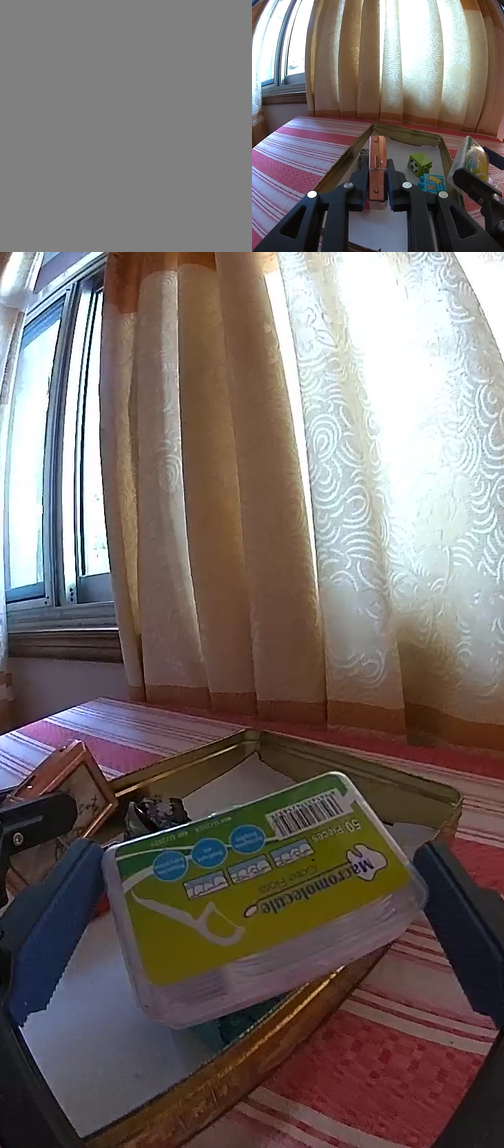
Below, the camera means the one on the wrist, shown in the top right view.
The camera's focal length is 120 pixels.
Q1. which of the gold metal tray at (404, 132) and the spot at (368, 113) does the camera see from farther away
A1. the spot at (368, 113)

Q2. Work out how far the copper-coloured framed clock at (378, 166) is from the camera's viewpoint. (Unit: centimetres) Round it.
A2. roughly 10 centimetres

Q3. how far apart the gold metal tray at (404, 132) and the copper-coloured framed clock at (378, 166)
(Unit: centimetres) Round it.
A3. roughly 23 centimetres

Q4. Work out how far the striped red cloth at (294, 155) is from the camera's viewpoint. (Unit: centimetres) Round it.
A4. roughly 23 centimetres

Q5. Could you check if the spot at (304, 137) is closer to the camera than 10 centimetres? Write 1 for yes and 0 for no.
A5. 0

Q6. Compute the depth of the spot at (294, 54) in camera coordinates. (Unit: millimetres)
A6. roughly 521 millimetres

